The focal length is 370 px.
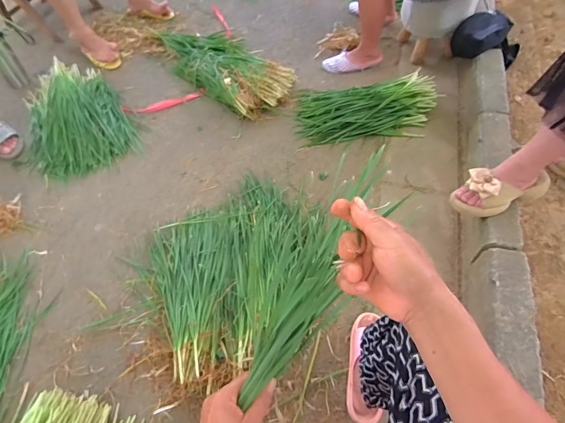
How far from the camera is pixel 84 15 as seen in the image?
170.8 cm

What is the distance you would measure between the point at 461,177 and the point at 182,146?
3.027ft

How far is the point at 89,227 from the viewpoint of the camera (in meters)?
1.072

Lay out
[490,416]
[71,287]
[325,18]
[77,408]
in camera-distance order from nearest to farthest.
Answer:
1. [490,416]
2. [77,408]
3. [71,287]
4. [325,18]

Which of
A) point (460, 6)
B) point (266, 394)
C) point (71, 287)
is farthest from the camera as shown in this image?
point (460, 6)

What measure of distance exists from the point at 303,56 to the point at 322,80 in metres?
0.171

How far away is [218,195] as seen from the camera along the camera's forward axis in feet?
3.726

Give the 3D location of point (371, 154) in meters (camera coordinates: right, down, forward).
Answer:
(0.296, -0.190, 1.234)

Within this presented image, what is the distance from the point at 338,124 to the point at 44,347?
1053mm

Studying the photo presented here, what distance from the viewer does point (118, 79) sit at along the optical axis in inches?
59.22

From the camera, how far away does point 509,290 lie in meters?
0.831

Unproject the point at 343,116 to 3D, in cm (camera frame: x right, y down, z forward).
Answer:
(20.9, -33.0, 128.0)

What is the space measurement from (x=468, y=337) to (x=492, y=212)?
0.718 metres

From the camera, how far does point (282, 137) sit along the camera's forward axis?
1.268 metres

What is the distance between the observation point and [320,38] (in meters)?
1.616

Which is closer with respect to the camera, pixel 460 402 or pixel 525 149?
pixel 460 402

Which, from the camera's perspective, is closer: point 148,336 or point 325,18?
point 148,336

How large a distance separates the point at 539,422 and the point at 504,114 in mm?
1093

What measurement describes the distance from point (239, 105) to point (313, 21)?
70.8 cm

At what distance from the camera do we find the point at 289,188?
1140 millimetres

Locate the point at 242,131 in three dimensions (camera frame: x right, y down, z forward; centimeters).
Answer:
(-14.1, -27.9, 129.0)

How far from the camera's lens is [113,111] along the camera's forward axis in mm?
1323

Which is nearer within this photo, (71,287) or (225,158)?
(71,287)
